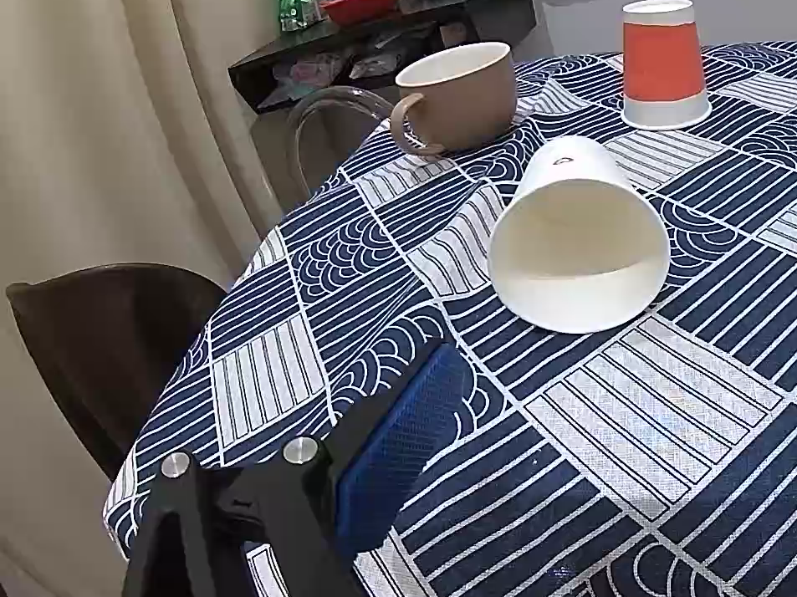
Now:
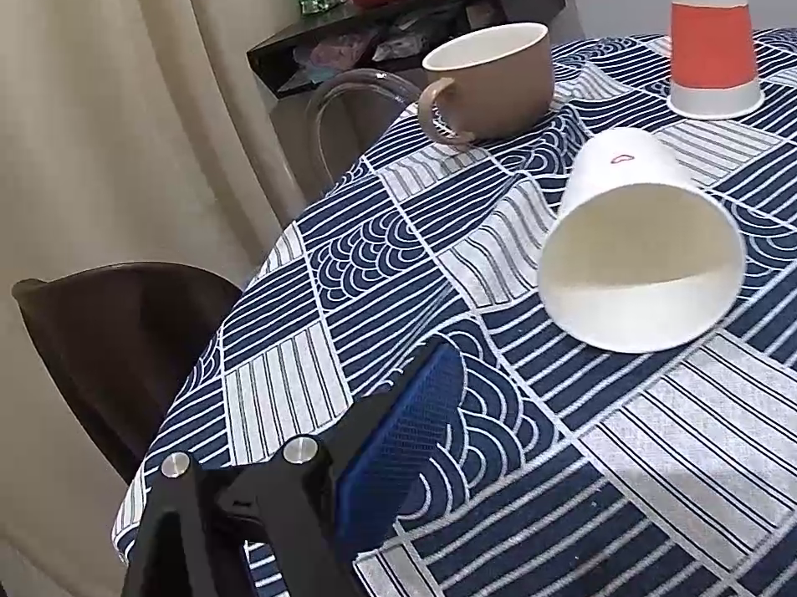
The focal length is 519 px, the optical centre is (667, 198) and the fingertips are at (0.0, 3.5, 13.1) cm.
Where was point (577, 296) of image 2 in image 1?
[523, 283]
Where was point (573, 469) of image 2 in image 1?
[518, 432]
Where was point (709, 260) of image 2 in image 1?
[640, 251]
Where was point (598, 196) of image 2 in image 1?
[535, 191]
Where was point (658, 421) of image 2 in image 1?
[594, 392]
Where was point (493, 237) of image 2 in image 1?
[456, 236]
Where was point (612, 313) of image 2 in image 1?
[554, 297]
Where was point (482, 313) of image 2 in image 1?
[444, 301]
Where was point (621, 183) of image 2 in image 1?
[556, 180]
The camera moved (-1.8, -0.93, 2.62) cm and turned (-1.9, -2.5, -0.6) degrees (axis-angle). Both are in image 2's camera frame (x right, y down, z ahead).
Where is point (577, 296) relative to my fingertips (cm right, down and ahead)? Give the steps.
In image 1: (523, 283)
Lens distortion: small
With the camera's turn undone = (523, 283) rotated by (1.9, 2.5, 0.6) degrees = (547, 263)
Shift in y = 263 - 296 = -33 px
Pixels from centre = 263 - 198 = 65 px
Depth = (focal length × move down - pixels from centre × move ahead) / shift = (519 × (-0.93) - 65 × 2.62) / (-33) = (-482.67 - 170.3) / (-33) = -652.97 / (-33) = 19.8 cm
Right of the camera = (x - centre x) × depth / focal length = (577 - 667) × 19.8 / 519 = -3.4 cm
Down from the camera = (y - centre y) × depth / focal length = (296 - 198) × 19.8 / 519 = 3.7 cm
Offset = (right, down, depth) - fingertips = (-3.4, 3.7, 19.8) - (0.0, 3.5, 13.1) = (-3.4, 0.2, 6.7) cm
Would the fingertips close on that exact spot? no
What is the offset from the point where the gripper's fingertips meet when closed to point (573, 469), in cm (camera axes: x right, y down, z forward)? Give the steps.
In image 1: (518, 432)
Lens distortion: too large to triangulate
Estimated depth ≈ 15.6 cm
Right of the camera ≈ -3.2 cm
Down from the camera ≈ 9.1 cm
Offset = (right, down, depth) - fingertips = (-3.2, 9.1, 15.6) - (0.0, 3.5, 13.1) = (-3.2, 5.6, 2.5) cm
Would the fingertips close on that exact spot? no
